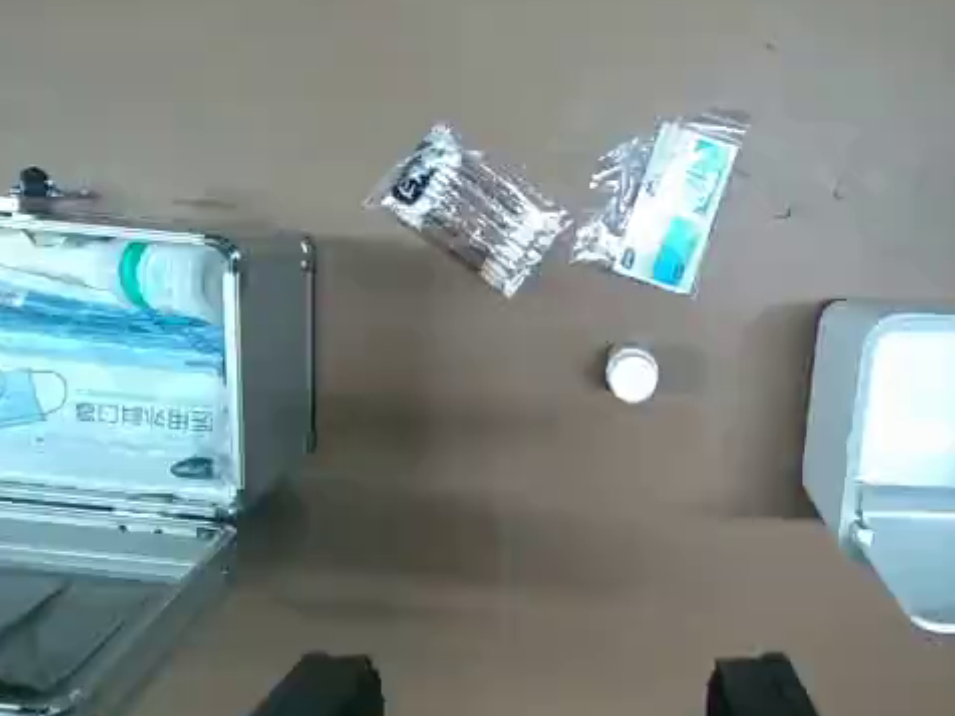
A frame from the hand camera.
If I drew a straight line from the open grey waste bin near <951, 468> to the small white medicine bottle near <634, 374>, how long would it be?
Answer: about 24.4 cm
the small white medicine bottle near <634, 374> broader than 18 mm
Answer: yes
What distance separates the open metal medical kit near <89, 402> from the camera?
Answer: about 49.7 cm
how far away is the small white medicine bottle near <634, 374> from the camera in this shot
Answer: about 49.1 cm
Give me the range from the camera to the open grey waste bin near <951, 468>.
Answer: about 54.9 cm
